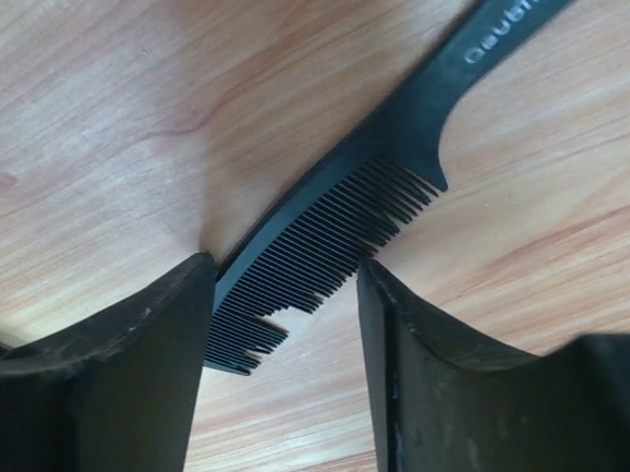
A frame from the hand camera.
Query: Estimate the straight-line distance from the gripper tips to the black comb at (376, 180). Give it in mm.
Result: 42 millimeters
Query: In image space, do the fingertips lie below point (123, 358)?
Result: no
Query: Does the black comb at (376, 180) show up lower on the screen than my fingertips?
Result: no
